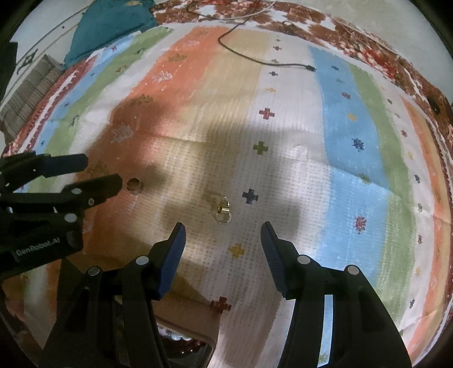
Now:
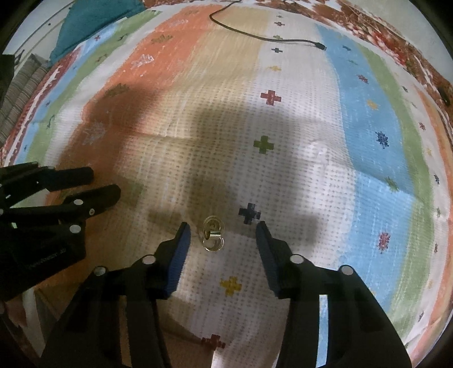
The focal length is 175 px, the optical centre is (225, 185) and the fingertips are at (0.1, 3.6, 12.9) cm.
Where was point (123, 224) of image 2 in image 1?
[150, 205]
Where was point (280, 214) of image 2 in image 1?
[273, 197]
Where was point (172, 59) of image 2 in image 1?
[188, 77]
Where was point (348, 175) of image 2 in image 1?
[323, 169]
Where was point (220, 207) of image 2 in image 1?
[228, 191]
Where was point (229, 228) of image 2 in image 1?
[235, 207]
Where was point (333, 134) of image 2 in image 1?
[314, 141]
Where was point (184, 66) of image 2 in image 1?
[198, 85]
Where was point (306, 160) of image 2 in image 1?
[292, 159]
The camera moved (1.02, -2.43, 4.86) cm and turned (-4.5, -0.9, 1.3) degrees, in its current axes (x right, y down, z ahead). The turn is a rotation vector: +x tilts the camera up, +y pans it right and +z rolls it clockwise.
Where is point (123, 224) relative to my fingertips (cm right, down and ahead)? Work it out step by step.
Match in image 1: (150, 205)
Lens distortion: too large to triangulate
Estimated depth ≈ 12.7 cm
Right of the camera ≈ -8.7 cm
Down from the camera ≈ 3.4 cm
From the fingertips = (right, down, depth) - fingertips = (-8.7, 3.4, 12.7) - (0.1, 3.6, 12.9) = (-8.8, -0.2, -0.2) cm
Between the fingers? no
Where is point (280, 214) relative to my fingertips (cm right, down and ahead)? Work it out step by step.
Match in image 1: (273, 197)
Lens distortion: small
Without the rotation = (273, 197) rotated by (4.5, 0.9, -1.3) degrees = (276, 182)
Parallax in y = 182 - 214 = -32 px
Pixels from centre = 182 - 185 = -3 px
Depth = (focal length × move down - pixels from centre × move ahead) / parallax = (175 × (-2.43) - (-3) × 4.86) / (-32) = (-425.25 - (-14.58)) / (-32) = -410.67 / (-32) = 12.8 cm
Right of the camera ≈ 4.2 cm
Down from the camera ≈ 2.2 cm
From the fingertips = (right, down, depth) - fingertips = (4.2, 2.2, 12.8) - (0.1, 3.6, 12.9) = (4.1, -1.4, -0.1) cm
Between the fingers? maybe
